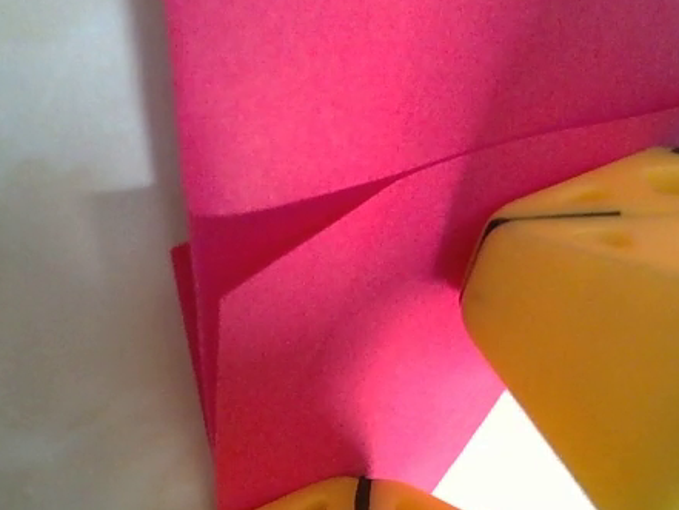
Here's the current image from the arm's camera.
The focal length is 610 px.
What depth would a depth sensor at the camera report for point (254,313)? ~0.066 m
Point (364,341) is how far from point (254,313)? ~0.018 m
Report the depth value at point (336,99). ~0.062 m
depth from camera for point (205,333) ~0.063 m
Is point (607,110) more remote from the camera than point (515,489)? no
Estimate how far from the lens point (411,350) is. ~0.084 m
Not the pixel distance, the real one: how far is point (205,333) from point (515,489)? ~0.088 m
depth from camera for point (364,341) ~0.077 m
